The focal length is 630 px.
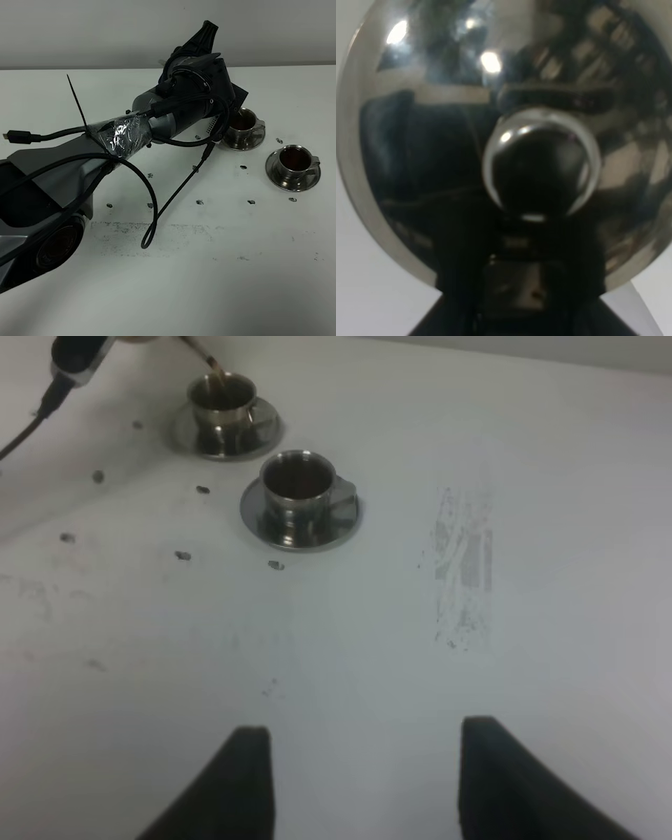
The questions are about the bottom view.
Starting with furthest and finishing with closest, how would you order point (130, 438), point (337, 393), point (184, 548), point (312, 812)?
point (337, 393), point (130, 438), point (184, 548), point (312, 812)

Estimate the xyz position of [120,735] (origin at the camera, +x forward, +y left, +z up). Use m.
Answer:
(0.383, 0.128, -0.087)

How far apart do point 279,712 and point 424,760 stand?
0.094 metres

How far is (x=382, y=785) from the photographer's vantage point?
37.1 cm

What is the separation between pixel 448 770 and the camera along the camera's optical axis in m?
0.379

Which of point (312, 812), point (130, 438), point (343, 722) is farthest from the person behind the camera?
point (130, 438)

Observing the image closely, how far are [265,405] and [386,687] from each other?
303 mm

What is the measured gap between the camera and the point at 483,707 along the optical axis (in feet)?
1.338

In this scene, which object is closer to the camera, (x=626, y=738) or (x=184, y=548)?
(x=626, y=738)

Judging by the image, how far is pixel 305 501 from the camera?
463 mm

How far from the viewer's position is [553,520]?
52.4 centimetres

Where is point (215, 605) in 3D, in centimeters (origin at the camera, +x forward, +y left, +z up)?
(45.0, 8.4, -0.9)

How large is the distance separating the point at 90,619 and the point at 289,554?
0.149 m

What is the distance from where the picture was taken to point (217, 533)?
19.51 inches

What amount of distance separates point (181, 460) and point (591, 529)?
0.349m

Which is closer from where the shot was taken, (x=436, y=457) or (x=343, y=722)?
(x=343, y=722)

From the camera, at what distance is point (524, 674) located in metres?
0.426

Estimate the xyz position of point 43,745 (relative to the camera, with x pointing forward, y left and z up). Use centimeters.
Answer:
(37.7, 17.1, -9.0)

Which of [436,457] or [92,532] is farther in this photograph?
[436,457]

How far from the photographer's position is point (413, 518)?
519 millimetres

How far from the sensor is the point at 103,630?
43.2 cm

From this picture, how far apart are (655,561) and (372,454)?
0.816ft

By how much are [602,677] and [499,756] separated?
365 mm
